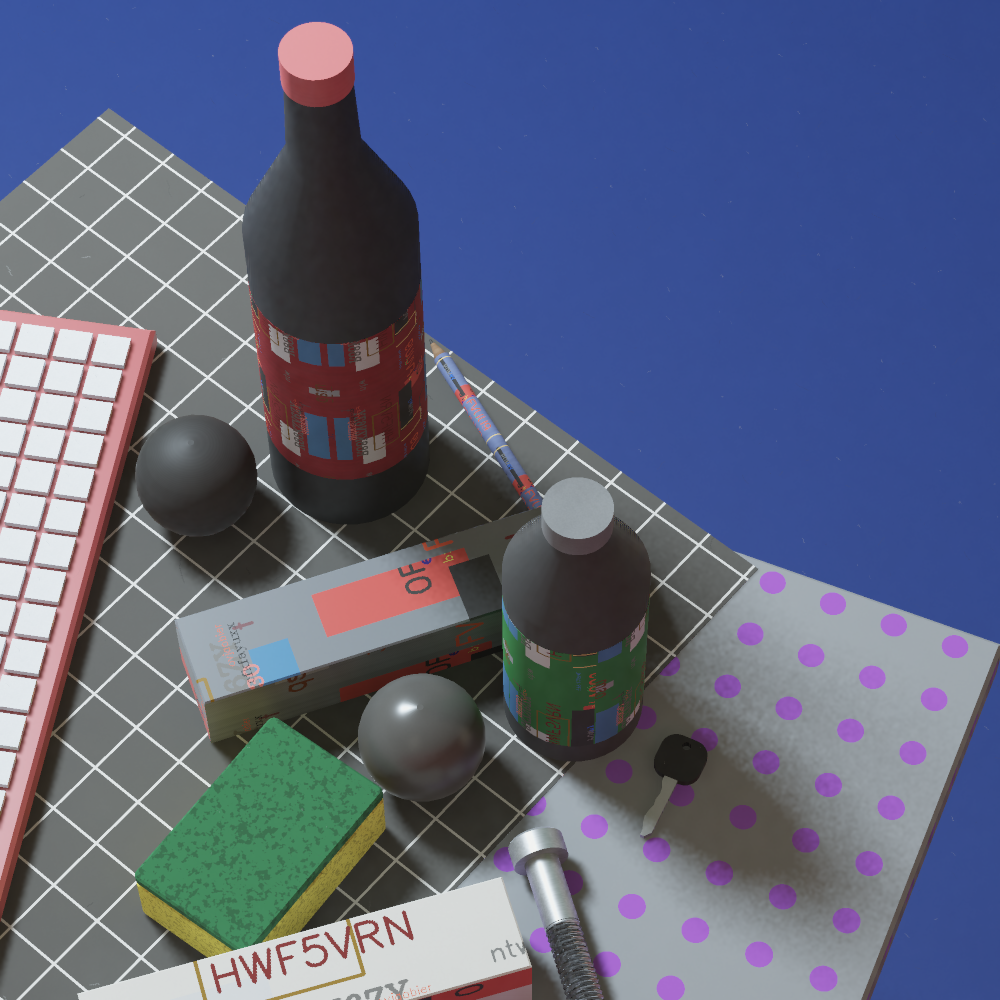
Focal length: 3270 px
What's the straight distance from the spot at pixel 361,249 over to the pen at 486,428?
21 centimeters
camera to the spot at pixel 879,390 longer than camera to the bottle at 336,299? Answer yes or no.
yes
the depth at the bolt at 556,908?
142 centimeters
Give the depth of the pen at 486,428 relative to the camera.
156 centimeters
